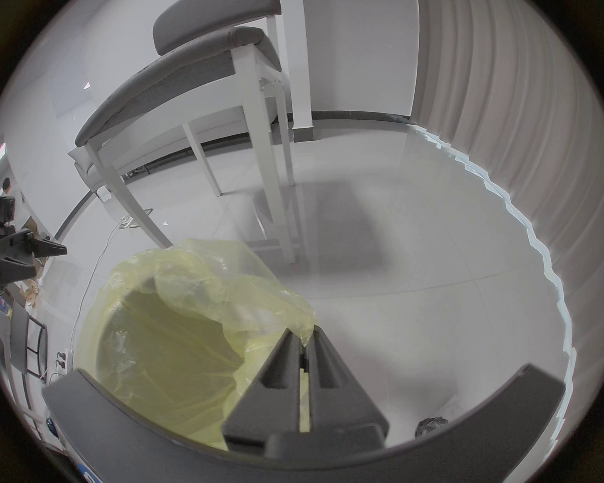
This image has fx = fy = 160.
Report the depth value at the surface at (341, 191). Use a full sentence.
The surface at (341, 191) appears at a camera distance of 607 mm.

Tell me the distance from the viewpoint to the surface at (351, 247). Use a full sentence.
The range from the camera to the surface at (351, 247) is 438 mm.

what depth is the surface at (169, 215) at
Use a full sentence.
The distance from the camera to the surface at (169, 215) is 632 mm.

